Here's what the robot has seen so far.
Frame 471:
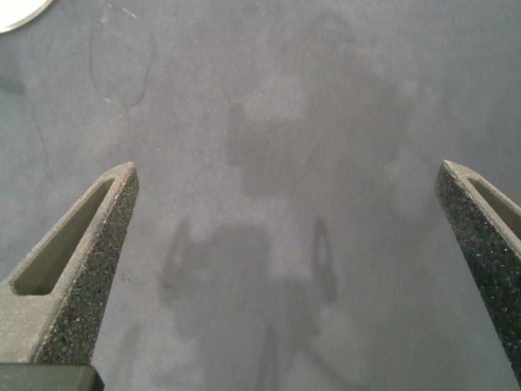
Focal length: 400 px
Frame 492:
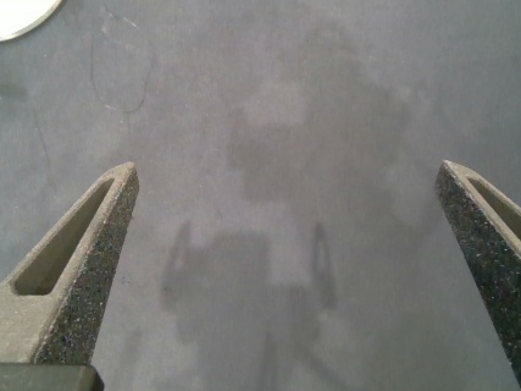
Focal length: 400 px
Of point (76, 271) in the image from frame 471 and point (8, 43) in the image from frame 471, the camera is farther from point (8, 43) in the image from frame 471.
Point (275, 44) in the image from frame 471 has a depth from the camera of 12.2 in.
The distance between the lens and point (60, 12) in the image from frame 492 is 11.9 in.
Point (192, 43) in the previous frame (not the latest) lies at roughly 11.9 in from the camera.
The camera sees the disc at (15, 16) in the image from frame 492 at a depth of 11.6 in.
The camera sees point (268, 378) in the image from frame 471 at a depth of 11.6 in.
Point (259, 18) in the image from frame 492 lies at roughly 12.4 in from the camera.
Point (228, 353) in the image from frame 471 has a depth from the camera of 11.5 in.
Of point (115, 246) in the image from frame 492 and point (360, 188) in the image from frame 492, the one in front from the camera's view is point (115, 246) in the image from frame 492.
